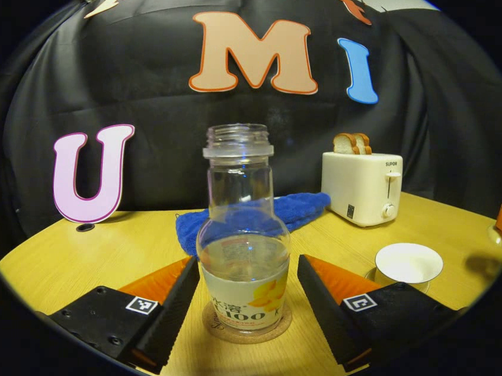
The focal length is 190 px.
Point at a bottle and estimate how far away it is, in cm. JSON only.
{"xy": [244, 237], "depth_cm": 9.6}
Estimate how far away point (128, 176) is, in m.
0.44
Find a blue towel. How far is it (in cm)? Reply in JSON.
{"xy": [299, 207], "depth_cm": 39.5}
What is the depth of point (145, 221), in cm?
40.9
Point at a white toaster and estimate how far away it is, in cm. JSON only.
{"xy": [360, 176], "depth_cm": 32.5}
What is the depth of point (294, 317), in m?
0.14
